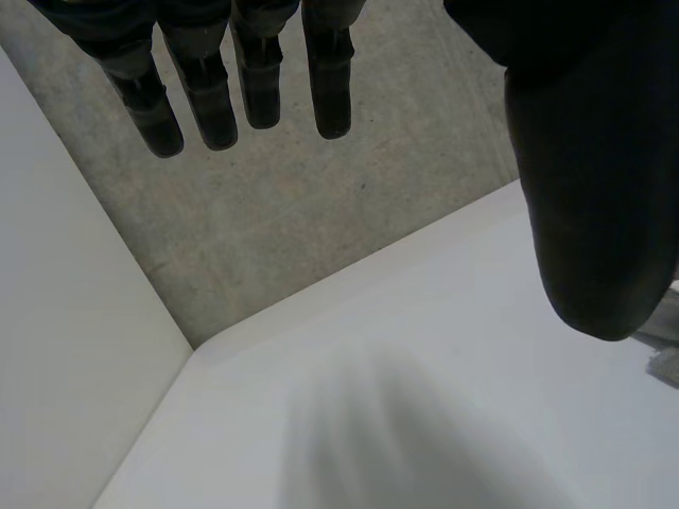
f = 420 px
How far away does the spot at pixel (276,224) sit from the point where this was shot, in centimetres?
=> About 64.0 centimetres
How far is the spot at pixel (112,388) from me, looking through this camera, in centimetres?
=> About 43.8 centimetres
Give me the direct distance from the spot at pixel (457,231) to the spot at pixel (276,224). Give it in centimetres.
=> About 26.9 centimetres
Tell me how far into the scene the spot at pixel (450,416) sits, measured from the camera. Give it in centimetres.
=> About 23.7 centimetres
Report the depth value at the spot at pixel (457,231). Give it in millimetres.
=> About 548 millimetres
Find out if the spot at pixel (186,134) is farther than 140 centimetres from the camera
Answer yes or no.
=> No
